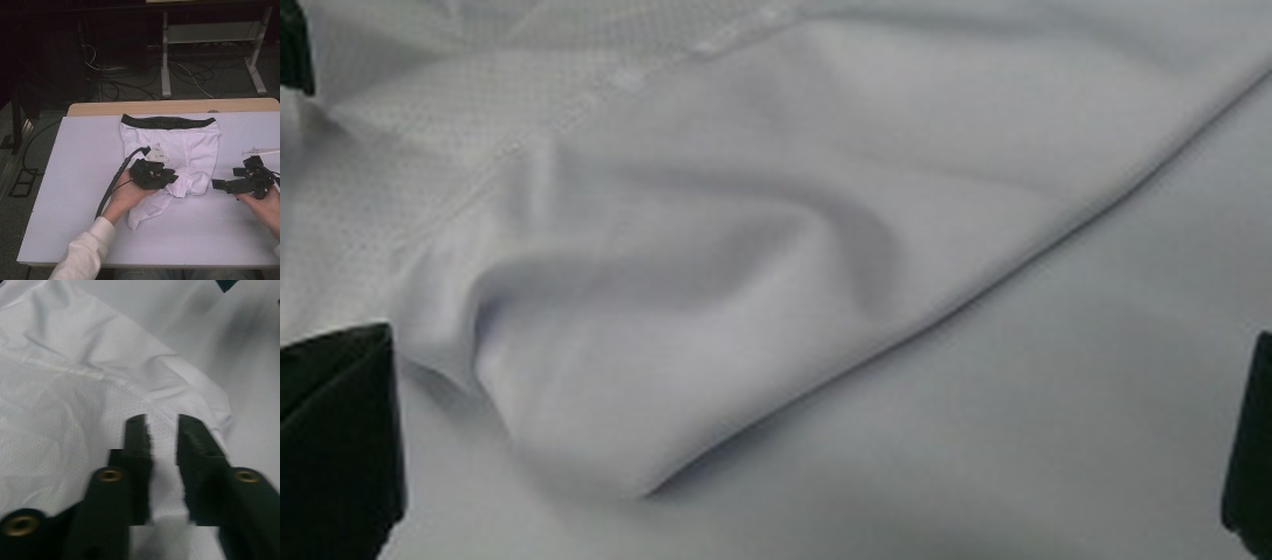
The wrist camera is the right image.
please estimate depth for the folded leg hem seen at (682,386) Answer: 16.1 centimetres
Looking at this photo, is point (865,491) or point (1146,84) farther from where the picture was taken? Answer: point (1146,84)
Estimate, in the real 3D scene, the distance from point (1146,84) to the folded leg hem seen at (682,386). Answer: 11.0 centimetres
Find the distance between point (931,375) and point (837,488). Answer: 2.7 centimetres
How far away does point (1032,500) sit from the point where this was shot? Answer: 13.9 centimetres
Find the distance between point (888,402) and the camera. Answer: 15.5 centimetres
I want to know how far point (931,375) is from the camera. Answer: 15.5 centimetres
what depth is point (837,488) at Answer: 15.0 centimetres
